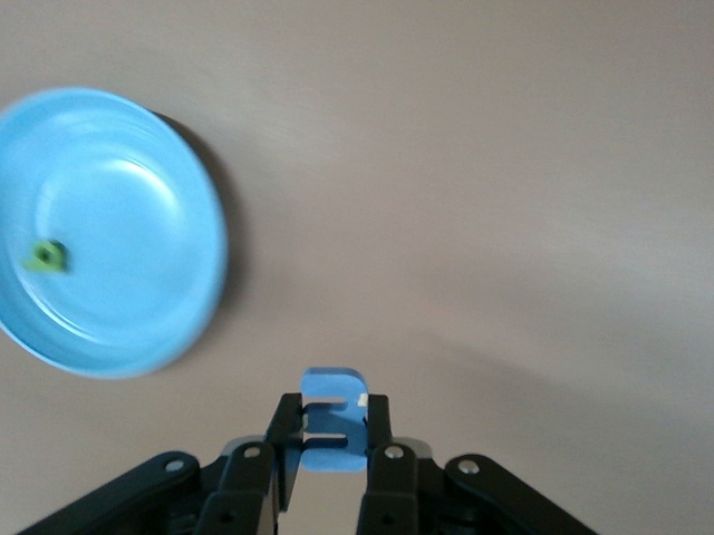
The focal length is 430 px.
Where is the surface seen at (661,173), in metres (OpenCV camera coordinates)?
(0.190, -0.063, 0.271)

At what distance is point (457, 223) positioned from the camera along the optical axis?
0.291 m

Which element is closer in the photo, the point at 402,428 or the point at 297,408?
the point at 297,408

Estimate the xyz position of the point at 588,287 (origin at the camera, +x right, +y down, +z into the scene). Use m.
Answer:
(0.152, 0.010, 0.286)

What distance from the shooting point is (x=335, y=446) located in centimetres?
14.4

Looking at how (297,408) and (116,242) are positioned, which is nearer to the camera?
(297,408)

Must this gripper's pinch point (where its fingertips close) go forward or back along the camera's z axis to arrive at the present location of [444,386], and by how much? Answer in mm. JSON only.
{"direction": "forward", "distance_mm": 144}

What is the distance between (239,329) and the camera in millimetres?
320

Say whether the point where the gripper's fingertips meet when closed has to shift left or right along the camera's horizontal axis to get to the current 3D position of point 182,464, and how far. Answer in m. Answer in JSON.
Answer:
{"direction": "left", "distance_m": 0.035}

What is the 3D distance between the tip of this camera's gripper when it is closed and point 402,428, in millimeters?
166

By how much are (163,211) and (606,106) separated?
306 millimetres

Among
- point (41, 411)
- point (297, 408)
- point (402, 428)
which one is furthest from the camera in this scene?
point (41, 411)

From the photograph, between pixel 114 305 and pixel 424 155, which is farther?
pixel 114 305

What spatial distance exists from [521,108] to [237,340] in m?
0.254

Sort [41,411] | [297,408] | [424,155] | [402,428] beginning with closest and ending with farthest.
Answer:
[297,408] → [424,155] → [402,428] → [41,411]

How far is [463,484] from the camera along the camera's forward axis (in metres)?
0.104

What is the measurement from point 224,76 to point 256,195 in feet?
0.275

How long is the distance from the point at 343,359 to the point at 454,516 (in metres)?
0.211

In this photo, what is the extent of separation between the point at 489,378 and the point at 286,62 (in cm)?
25.8

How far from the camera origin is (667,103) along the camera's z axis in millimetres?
265

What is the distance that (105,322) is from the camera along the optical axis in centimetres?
32.8

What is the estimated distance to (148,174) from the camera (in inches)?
12.13

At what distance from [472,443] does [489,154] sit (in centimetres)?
20.3

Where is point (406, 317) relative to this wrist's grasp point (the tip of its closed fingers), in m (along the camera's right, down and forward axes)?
(0.043, -0.031, 0.140)

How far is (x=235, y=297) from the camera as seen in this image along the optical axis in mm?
316

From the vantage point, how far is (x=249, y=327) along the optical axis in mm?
319

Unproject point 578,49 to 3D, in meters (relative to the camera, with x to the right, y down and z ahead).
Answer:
(0.136, -0.139, 0.267)
